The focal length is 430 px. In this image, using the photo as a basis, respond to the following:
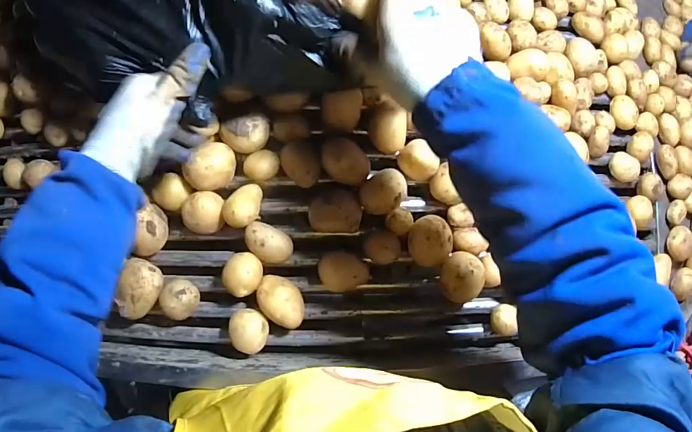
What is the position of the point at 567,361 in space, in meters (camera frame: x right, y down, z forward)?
(0.154, 0.097, 0.255)

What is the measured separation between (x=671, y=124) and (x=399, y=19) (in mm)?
507

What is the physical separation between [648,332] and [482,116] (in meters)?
0.187

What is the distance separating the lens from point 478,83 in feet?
0.952

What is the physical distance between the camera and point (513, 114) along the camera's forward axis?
27.8cm

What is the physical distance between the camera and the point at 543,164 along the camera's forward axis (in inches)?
10.54

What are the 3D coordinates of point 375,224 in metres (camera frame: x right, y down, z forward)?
(0.034, 0.010, 0.496)

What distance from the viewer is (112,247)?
0.294m

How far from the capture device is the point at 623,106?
517mm

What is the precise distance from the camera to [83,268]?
268mm

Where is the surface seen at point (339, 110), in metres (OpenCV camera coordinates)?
(-0.005, -0.120, 0.480)

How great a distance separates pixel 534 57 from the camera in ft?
1.639

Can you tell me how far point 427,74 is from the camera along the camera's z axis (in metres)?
0.313

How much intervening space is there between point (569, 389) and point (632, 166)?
435 mm

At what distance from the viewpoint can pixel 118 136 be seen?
0.307 metres

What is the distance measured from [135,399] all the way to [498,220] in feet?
2.868
